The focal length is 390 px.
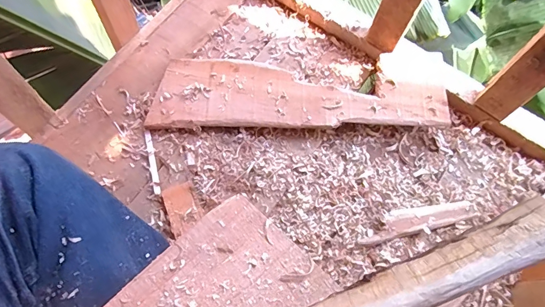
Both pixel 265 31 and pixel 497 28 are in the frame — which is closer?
pixel 265 31

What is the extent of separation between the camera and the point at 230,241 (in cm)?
38.9

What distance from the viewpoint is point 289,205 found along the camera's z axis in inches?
22.92

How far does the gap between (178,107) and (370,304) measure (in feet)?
1.672

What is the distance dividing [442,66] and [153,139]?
476 mm

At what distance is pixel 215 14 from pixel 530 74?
507 mm

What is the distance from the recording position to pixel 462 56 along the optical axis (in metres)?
1.979

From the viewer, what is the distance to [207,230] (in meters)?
0.386

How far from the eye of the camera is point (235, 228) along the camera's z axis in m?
0.396

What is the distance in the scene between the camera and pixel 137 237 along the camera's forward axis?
399 millimetres

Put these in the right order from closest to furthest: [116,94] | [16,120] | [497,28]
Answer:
[16,120] < [116,94] < [497,28]

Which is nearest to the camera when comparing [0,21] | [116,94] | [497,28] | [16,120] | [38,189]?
[38,189]

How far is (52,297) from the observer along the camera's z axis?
330mm

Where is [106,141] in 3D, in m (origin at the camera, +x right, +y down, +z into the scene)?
(-0.260, -0.019, 0.611)

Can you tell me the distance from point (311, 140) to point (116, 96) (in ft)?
1.079

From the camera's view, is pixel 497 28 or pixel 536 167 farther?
pixel 497 28

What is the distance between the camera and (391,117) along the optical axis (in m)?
0.603

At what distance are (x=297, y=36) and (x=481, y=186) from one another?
0.391 metres

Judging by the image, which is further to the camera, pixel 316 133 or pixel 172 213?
pixel 316 133

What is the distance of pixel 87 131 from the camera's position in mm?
616

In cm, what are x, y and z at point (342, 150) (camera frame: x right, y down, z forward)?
(11.2, -0.6, 61.9)

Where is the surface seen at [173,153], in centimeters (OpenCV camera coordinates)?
(-15.3, 0.0, 60.7)

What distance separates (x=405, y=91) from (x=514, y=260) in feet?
1.614
